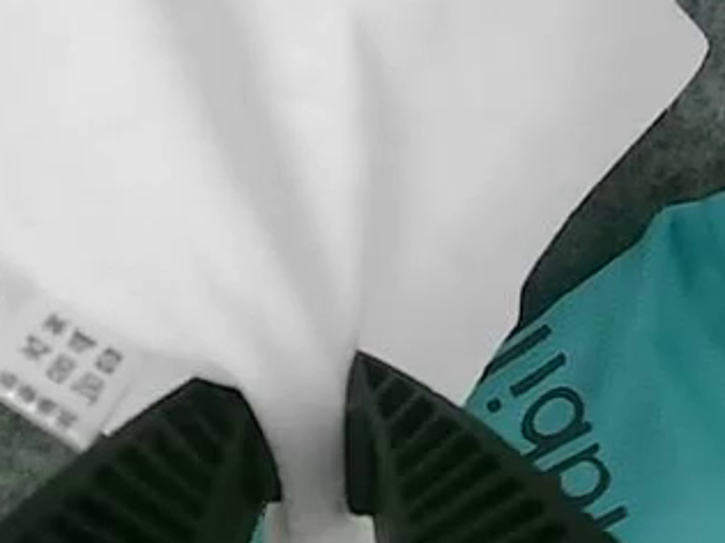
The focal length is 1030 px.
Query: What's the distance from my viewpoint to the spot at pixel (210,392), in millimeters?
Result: 119 millimeters
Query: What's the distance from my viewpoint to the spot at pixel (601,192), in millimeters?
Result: 218 millimeters
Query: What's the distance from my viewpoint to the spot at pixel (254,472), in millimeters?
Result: 118 millimeters
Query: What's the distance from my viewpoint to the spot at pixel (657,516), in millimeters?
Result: 210 millimeters
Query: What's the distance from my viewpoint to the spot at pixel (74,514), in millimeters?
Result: 97 millimeters
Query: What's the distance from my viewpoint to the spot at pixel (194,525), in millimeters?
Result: 100 millimeters
